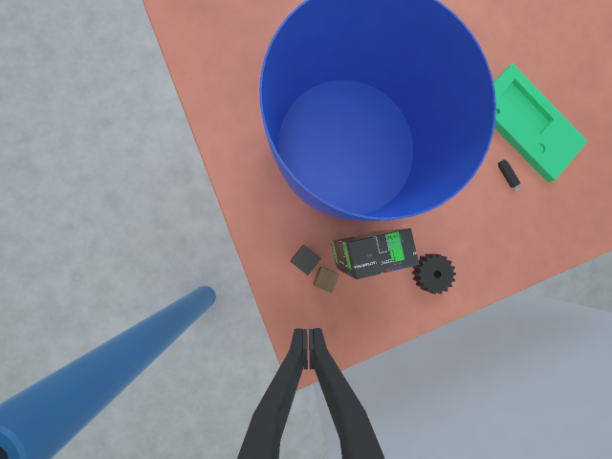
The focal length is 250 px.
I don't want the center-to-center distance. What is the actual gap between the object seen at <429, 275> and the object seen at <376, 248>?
4.1 cm

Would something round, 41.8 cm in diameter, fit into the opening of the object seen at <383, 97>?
no

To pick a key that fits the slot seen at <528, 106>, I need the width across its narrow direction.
3.0 cm

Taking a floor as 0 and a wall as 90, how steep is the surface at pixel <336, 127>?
0 deg

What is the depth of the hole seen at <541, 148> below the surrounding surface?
0.3 cm

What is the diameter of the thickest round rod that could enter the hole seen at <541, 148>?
1.3 cm

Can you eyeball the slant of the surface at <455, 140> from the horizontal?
85 deg

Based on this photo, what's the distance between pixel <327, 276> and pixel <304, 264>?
3.4 cm

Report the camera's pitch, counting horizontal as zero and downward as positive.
84 deg

